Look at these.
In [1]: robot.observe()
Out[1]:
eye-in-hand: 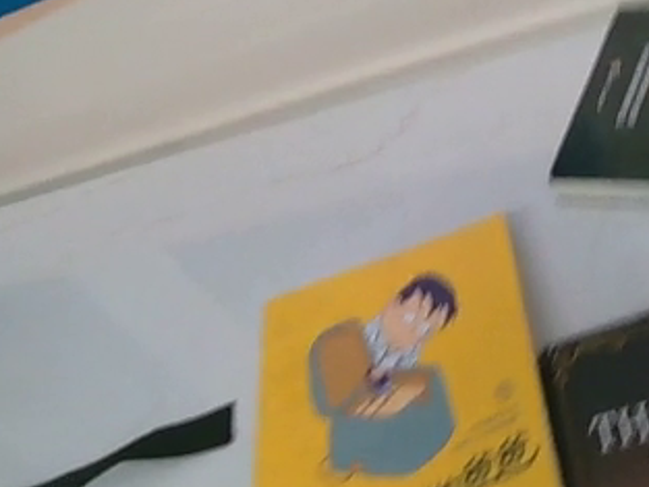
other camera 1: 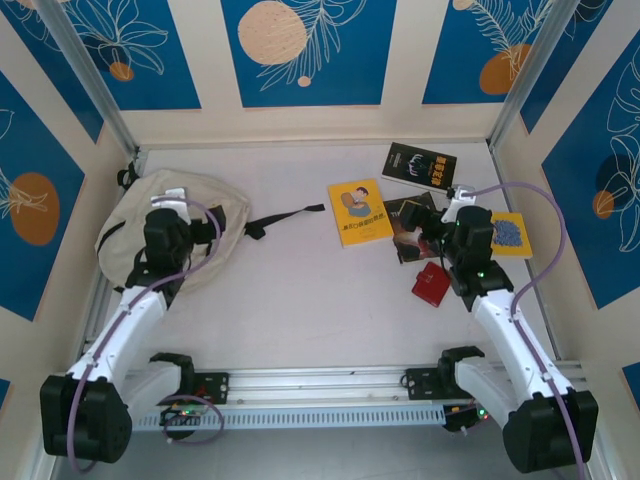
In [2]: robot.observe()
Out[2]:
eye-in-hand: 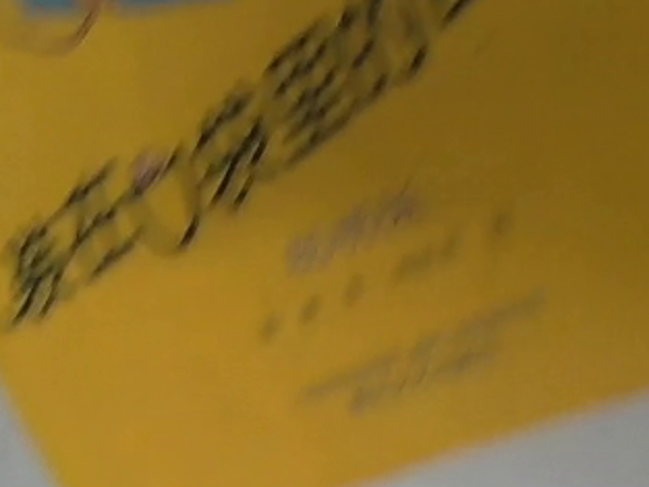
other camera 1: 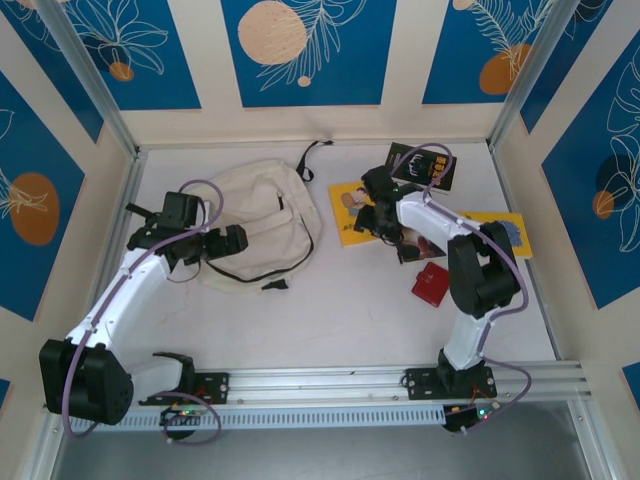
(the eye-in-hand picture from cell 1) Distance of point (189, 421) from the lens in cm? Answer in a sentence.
From where the picture was taken, point (189, 421) is about 44.7 centimeters away.
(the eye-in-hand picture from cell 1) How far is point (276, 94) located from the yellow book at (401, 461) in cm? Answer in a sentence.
As the crow flies, point (276, 94) to the yellow book at (401, 461) is 34.3 centimeters.
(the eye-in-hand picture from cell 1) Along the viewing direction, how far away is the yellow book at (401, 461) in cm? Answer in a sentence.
The depth of the yellow book at (401, 461) is 35.1 centimeters.
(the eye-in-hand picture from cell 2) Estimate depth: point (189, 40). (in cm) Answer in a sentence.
Relative to the camera, point (189, 40) sits at a depth of 13.4 centimeters.
